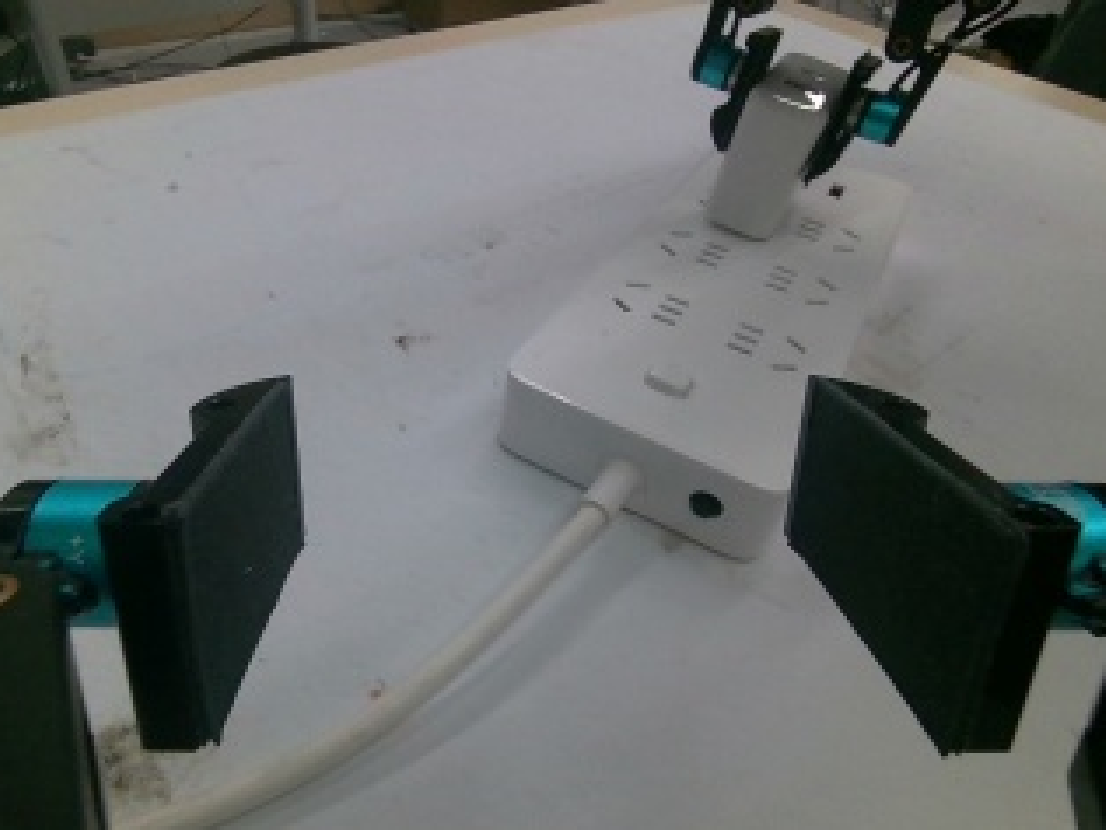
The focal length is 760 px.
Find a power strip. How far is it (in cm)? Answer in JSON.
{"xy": [663, 372], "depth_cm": 22.1}
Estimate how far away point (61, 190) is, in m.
0.34
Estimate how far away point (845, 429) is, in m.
0.10
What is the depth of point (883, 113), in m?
0.25
